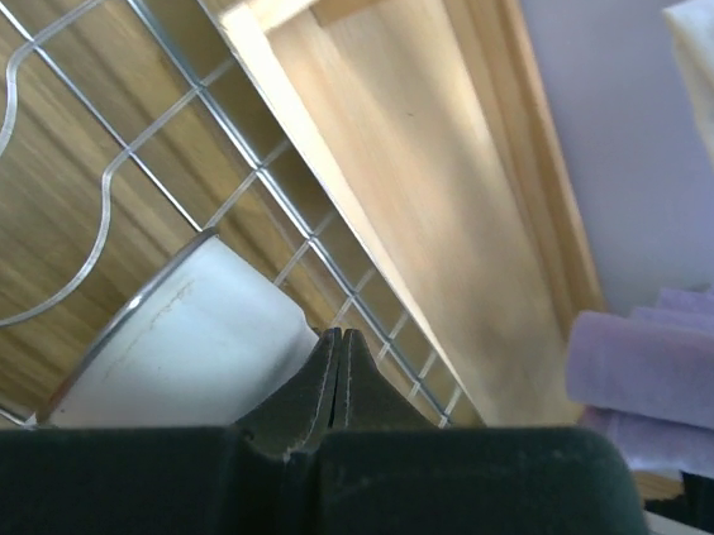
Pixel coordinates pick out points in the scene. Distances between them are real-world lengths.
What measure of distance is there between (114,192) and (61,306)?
0.166ft

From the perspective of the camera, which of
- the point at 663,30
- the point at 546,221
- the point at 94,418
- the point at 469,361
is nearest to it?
the point at 94,418

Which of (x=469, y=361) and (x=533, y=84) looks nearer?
(x=533, y=84)

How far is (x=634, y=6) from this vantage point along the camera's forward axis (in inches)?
12.66

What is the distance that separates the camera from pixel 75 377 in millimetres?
120

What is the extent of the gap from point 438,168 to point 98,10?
23.4 centimetres

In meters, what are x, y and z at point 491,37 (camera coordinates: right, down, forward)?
(0.098, -0.167, 0.360)

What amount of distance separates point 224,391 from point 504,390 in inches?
14.59

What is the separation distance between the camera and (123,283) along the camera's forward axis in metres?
0.211

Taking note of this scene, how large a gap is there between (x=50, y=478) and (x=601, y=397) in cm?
29.6

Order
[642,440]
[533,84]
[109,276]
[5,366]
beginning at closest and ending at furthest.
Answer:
[5,366]
[109,276]
[642,440]
[533,84]

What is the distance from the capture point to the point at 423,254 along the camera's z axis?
0.355 m

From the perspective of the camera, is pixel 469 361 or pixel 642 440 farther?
pixel 469 361

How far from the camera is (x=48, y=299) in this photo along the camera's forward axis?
0.191m

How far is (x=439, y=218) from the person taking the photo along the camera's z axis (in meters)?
0.368

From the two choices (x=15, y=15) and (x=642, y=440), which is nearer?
(x=15, y=15)

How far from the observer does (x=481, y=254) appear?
41.2 centimetres

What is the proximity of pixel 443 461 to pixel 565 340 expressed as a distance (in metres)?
0.562

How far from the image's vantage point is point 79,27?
0.197 metres

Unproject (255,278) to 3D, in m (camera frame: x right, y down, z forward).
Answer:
(-0.029, 0.003, 0.144)

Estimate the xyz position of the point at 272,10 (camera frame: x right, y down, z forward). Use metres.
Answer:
(-0.034, -0.103, 0.200)

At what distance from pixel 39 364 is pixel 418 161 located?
25.4 cm

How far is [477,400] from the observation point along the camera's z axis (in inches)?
16.40
